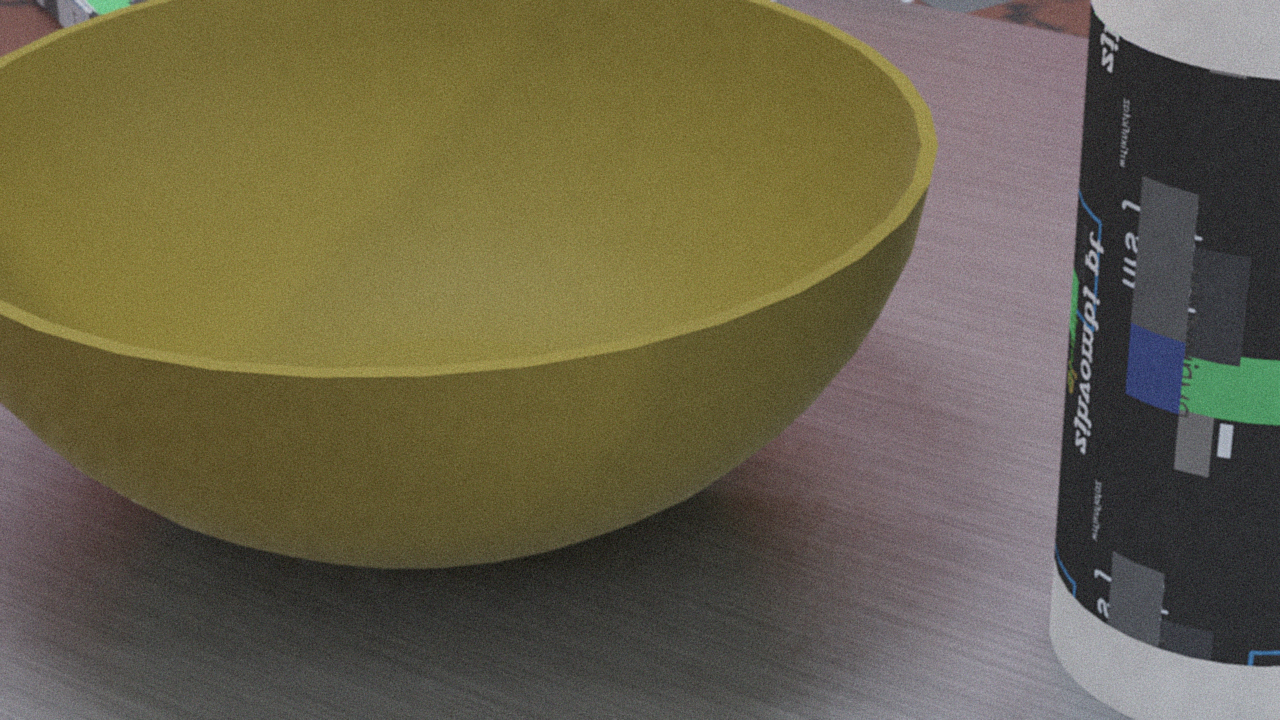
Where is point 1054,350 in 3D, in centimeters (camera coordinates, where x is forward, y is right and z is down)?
(54.8, 8.5, -0.2)

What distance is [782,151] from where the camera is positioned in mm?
540

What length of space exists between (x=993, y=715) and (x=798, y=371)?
64 millimetres

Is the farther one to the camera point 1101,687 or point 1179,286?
point 1101,687

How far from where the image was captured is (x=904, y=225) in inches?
17.79

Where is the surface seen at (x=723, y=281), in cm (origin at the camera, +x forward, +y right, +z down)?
(53.9, 1.7, -1.6)

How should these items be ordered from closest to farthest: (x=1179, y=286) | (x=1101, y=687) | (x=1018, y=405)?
(x=1179, y=286) → (x=1101, y=687) → (x=1018, y=405)

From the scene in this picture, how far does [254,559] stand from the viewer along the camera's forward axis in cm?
48.2

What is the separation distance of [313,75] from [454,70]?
0.098 ft

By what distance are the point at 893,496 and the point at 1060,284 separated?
9.7cm

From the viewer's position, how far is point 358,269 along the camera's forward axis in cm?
56.0

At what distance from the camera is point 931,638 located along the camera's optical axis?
17.98 inches

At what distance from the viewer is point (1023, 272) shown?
58.0cm

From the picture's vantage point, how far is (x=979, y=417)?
524 millimetres

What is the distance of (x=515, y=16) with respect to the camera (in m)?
0.568

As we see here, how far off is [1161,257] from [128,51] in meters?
0.238

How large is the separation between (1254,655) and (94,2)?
15.47 inches

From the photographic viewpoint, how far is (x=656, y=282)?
0.548m

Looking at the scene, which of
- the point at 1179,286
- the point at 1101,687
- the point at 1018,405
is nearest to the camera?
the point at 1179,286

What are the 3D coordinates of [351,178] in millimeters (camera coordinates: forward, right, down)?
(567, -61, -38)

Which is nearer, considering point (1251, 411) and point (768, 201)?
point (1251, 411)

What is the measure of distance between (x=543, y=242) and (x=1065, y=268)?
4.49 inches
